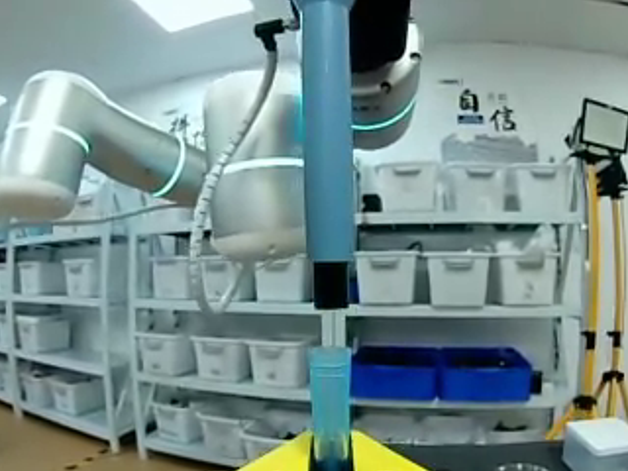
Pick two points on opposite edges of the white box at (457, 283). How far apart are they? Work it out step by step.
True span: about 22.1 cm
Edge pixels: (457, 254), (457, 305)
Apparent span = 305 - 254 = 51 px
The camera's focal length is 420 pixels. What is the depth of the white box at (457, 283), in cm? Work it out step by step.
Distance = focal length * true span / apparent span = 420 * 22.1 / 51 = 182.0 cm
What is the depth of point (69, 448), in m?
2.106
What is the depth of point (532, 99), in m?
2.189
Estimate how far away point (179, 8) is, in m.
1.860
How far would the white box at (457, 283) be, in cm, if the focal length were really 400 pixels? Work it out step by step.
Distance = focal length * true span / apparent span = 400 * 22.1 / 51 = 173.3 cm
